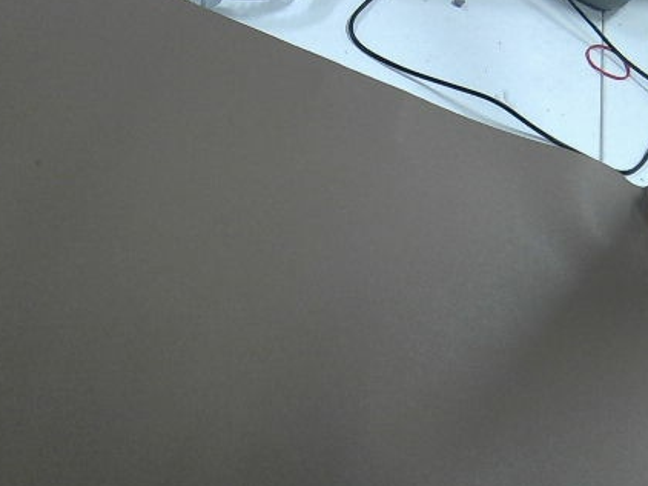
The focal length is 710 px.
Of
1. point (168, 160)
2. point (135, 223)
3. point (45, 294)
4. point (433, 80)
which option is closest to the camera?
point (45, 294)

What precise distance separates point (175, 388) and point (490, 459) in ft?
0.349

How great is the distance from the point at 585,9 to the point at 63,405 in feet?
1.957

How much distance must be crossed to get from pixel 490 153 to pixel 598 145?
0.249m

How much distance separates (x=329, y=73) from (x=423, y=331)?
0.135m

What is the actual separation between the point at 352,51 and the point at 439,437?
1.139ft

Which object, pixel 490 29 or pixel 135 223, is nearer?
pixel 135 223

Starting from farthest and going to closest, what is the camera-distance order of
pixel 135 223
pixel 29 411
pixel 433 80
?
pixel 433 80, pixel 135 223, pixel 29 411

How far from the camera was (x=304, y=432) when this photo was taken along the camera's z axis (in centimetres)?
22.4

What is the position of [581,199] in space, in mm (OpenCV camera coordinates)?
(118, -20, 325)

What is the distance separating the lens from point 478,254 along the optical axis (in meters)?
0.289

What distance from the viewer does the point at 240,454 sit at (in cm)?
21.4

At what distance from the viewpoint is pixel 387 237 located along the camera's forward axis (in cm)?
28.1

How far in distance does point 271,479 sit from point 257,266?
7.6cm

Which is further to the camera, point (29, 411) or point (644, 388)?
point (644, 388)

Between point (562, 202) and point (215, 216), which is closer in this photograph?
point (215, 216)

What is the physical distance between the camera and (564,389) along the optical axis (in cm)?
26.1

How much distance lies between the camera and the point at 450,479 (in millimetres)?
228

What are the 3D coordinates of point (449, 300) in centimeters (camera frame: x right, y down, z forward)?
(4.8, 2.2, 27.1)

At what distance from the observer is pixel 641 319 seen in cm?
29.2

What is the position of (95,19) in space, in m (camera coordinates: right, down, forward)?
(-0.096, -0.094, 0.307)

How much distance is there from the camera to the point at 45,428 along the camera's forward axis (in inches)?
8.03

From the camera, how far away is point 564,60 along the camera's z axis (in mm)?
589
